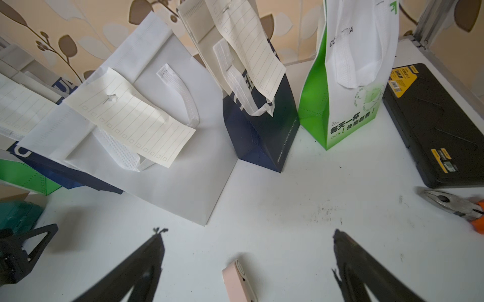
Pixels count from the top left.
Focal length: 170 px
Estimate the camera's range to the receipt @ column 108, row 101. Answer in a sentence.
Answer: The range from the camera to the receipt @ column 108, row 101 is 0.198 m.
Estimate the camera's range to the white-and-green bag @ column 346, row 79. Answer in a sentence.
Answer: The range from the camera to the white-and-green bag is 0.237 m.
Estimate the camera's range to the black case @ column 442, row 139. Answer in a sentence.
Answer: The range from the camera to the black case @ column 442, row 139 is 0.270 m.
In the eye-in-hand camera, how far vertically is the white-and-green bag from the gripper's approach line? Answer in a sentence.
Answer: In gripper coordinates, the vertical delta from the gripper's pointing axis to the white-and-green bag is 0.062 m up.
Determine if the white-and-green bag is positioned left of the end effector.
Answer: no
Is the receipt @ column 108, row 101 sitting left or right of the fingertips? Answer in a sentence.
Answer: With respect to the fingers, the receipt @ column 108, row 101 is located on the left.
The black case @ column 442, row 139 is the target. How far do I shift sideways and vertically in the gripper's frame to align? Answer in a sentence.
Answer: Move the gripper 0.313 m to the right and 0.021 m down.
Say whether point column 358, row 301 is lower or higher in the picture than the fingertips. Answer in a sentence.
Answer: In the picture, point column 358, row 301 appears lower than the fingertips.
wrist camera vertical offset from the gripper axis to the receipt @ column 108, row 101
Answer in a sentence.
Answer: In the tool frame, the up-or-down offset from the tool line to the receipt @ column 108, row 101 is 0.045 m up.
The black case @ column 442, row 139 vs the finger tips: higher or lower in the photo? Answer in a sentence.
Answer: The black case @ column 442, row 139 is higher in the photo.
